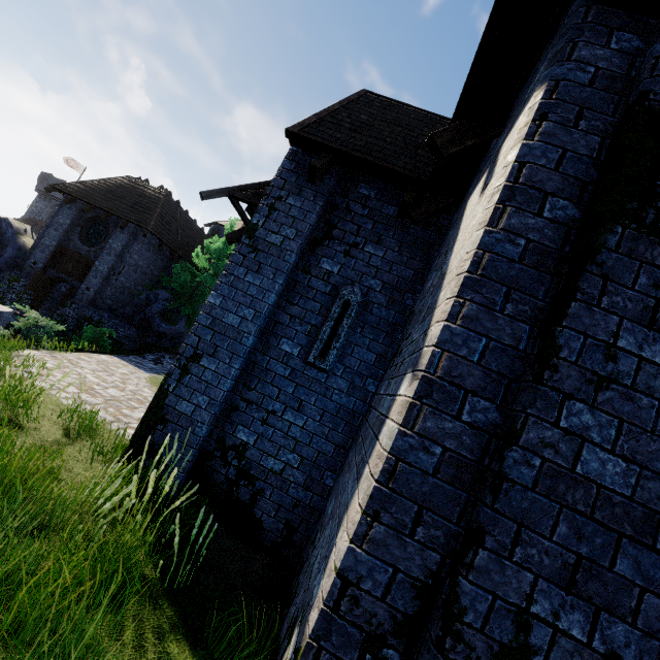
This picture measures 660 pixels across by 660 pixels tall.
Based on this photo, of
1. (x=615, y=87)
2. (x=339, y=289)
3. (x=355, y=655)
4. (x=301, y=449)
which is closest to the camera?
(x=355, y=655)

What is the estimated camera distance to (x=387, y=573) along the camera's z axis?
75.4 inches

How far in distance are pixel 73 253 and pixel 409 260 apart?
2173 cm

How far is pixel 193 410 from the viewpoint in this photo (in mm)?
4961

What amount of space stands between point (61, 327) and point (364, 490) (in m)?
12.2

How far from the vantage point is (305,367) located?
204 inches

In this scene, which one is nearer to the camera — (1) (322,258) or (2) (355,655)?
(2) (355,655)

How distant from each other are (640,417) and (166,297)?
20693mm

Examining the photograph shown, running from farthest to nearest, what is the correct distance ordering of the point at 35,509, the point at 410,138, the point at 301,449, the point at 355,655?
the point at 410,138 > the point at 301,449 > the point at 35,509 > the point at 355,655

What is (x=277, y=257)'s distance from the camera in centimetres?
534

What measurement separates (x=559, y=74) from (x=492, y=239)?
4.77ft

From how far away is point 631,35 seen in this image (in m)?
2.48

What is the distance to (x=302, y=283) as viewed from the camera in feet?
17.9

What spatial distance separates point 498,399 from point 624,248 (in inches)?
46.4

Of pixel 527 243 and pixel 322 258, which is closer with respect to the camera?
pixel 527 243

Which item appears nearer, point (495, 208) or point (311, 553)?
point (495, 208)

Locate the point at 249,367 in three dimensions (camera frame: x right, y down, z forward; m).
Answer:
(-1.29, 0.60, 5.24)

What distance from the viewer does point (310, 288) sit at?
5.43m

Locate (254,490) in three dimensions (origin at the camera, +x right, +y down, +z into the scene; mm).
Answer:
(-1124, 2378, 4895)

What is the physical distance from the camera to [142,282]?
20.8 m

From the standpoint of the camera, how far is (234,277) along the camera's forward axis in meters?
5.32

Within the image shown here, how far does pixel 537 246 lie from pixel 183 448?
4708 millimetres

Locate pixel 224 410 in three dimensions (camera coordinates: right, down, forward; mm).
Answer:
(-1647, 1261, 5141)
